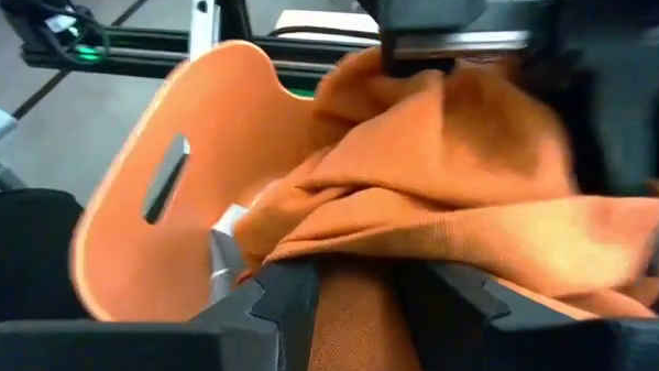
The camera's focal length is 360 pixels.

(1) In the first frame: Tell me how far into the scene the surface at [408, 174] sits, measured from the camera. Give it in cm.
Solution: 10.1
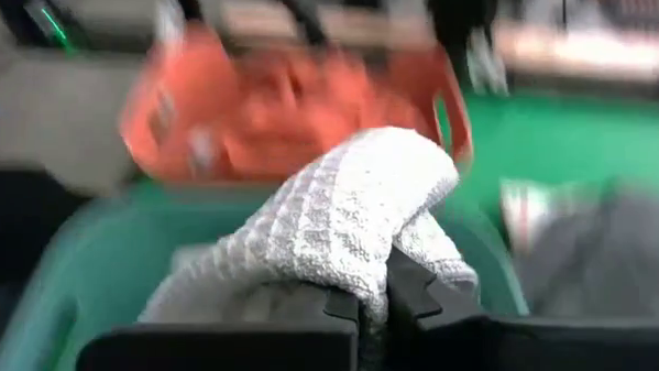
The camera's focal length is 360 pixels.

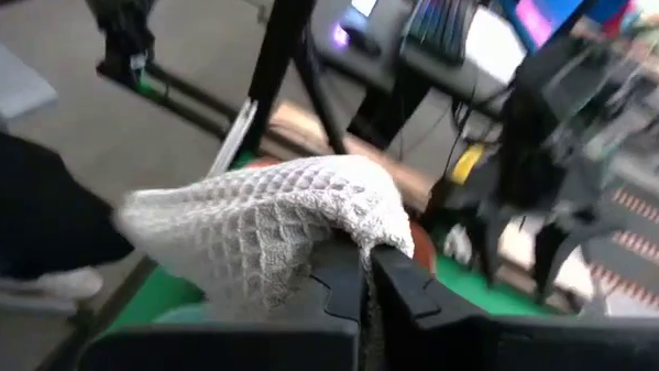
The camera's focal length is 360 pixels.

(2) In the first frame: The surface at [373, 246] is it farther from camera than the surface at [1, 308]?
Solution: no
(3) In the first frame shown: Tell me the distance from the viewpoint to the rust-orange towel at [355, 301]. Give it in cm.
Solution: 9.3
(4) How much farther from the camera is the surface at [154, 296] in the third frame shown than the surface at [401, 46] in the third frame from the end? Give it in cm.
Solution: 29.5
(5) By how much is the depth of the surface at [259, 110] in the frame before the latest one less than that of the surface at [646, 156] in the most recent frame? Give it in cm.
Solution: 366.9
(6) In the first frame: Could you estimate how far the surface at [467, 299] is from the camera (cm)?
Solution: 6.8
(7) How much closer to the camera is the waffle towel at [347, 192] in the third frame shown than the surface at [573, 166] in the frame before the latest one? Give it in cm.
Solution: 32.6
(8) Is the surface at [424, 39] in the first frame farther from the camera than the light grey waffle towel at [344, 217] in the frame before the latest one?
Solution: yes
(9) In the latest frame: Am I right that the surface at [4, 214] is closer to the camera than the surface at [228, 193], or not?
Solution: no
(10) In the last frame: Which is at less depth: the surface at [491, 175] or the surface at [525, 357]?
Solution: surface at [525, 357]
